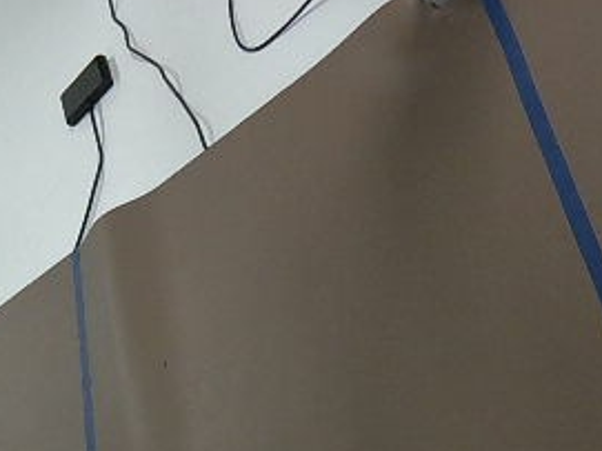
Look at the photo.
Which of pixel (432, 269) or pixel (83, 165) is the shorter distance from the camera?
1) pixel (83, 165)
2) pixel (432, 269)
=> 2
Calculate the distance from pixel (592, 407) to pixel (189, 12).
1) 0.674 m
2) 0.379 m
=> 1
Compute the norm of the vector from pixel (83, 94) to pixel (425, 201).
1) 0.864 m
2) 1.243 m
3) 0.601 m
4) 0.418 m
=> 3
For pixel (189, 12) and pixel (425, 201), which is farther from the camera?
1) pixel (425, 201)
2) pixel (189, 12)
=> 2
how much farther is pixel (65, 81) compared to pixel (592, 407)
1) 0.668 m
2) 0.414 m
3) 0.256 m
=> 1
